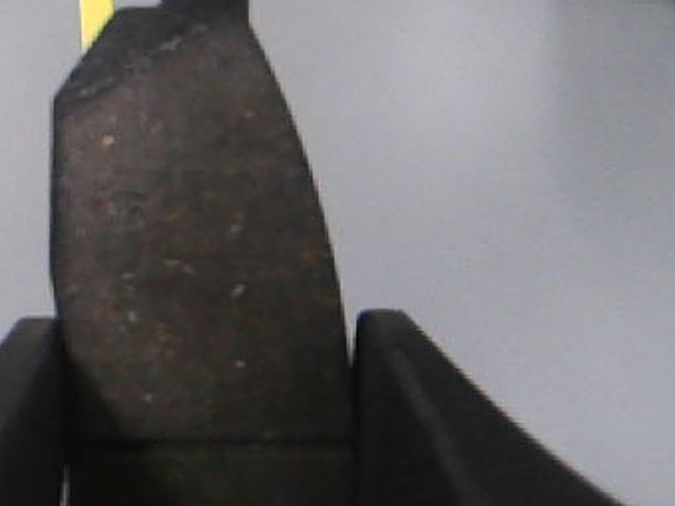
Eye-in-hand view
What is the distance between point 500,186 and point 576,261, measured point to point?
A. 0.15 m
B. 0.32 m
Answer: A
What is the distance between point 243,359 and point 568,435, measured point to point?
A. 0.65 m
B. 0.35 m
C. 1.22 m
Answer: C
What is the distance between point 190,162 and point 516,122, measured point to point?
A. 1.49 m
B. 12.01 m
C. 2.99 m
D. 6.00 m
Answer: A
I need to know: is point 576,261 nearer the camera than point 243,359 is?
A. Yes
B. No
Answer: B
